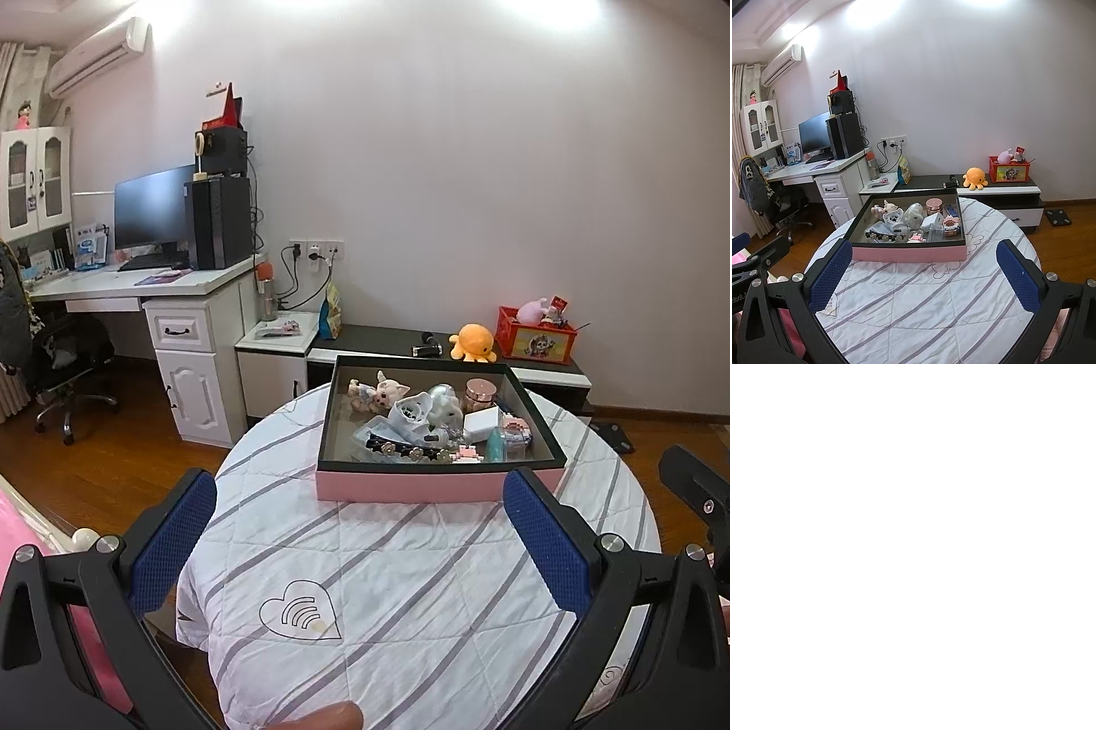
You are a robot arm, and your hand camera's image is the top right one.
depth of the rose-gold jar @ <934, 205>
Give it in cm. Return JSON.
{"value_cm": 45.2}
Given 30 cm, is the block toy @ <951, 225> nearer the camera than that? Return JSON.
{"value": false}
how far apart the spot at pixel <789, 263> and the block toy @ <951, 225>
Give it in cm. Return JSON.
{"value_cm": 171.0}
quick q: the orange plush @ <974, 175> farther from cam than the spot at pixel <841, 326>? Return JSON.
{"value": true}
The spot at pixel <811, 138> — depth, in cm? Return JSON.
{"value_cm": 159.3}
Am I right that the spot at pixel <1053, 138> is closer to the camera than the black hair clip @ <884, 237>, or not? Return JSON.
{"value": false}
